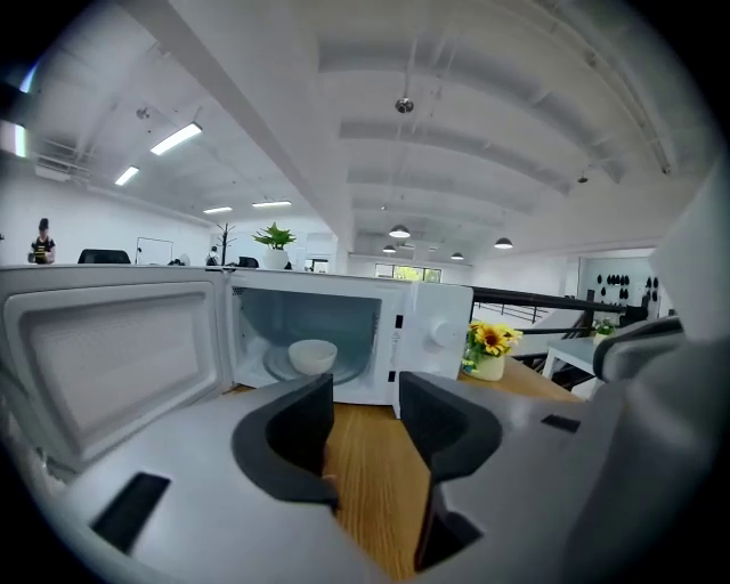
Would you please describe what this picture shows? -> A gripper with dark-tipped jaws faces an open white microwave with a bowl inside, on a wooden surface in a bright, white room with yellow flowers nearby.
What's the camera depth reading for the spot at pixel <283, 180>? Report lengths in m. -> 3.68
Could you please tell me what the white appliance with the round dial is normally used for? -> Heating food and drinks
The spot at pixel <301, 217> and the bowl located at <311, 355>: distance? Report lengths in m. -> 5.65
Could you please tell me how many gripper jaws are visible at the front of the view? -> Two jaws
